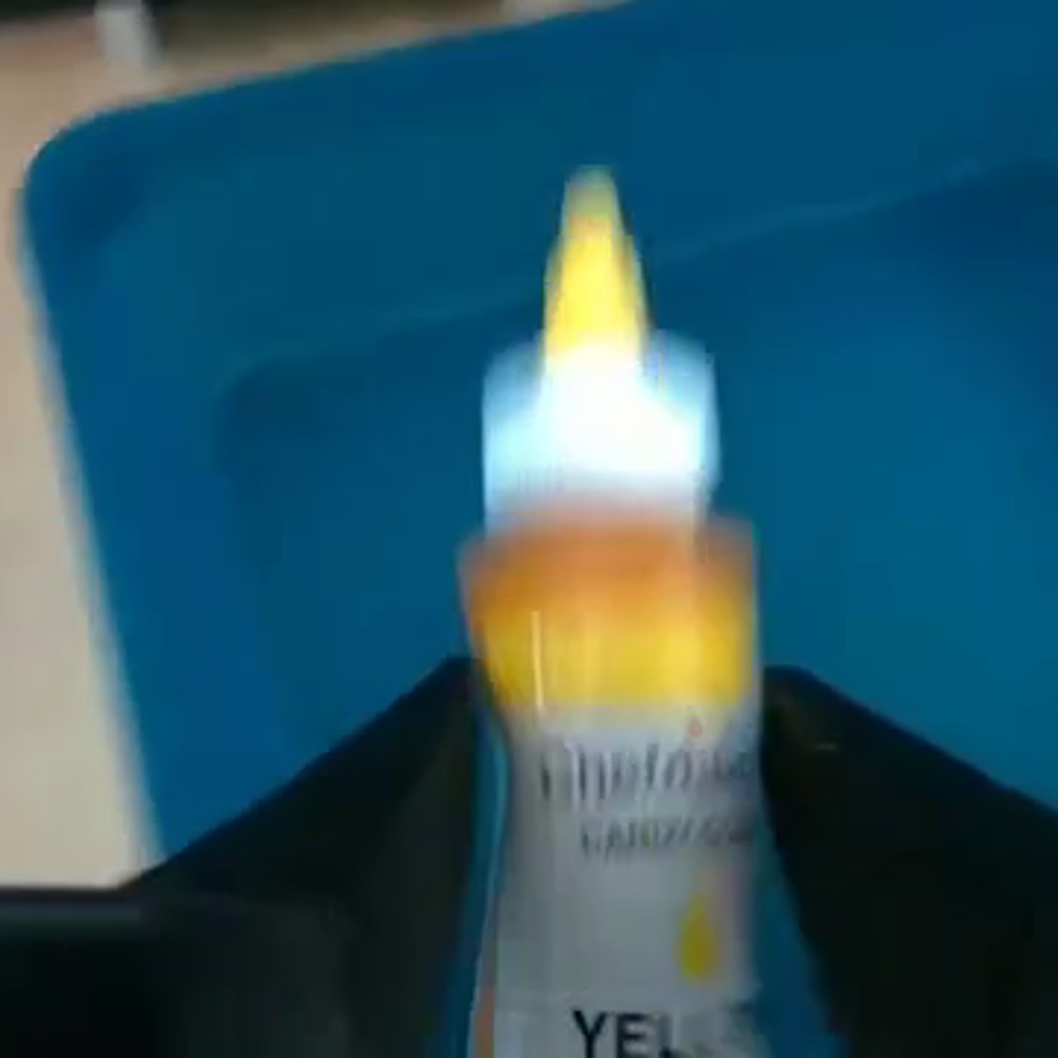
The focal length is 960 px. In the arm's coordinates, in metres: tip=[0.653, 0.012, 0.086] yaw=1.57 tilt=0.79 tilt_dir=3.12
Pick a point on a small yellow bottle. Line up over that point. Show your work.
Small yellow bottle: pixel (612, 677)
Where the gripper would land: (613, 705)
Error right in the image ≈ -0.003 m
Error up in the image ≈ -0.003 m
Image right, in the arm's axes = (cos(yaw), sin(yaw)) = (cos(1.57), sin(1.57)) = (0.001, 1.000)
Image up, in the arm's axes = (-sin(yaw), cos(yaw)) = (-1.000, 0.001)
Move = error right × image right + error up × image up = -0.003 × (0.001, 1.000) + (-0.003) × (-1.000, 0.001) = (0.003, -0.003) m
New position = tip + move = (0.653, 0.012) + (0.003, -0.003) = (0.656, 0.009) m
Distance to move = √(0.003² + (-0.003)²) = 0.004 m
Lined up before the move (within 0.02 m)? 0.004 < 0.02, so yes
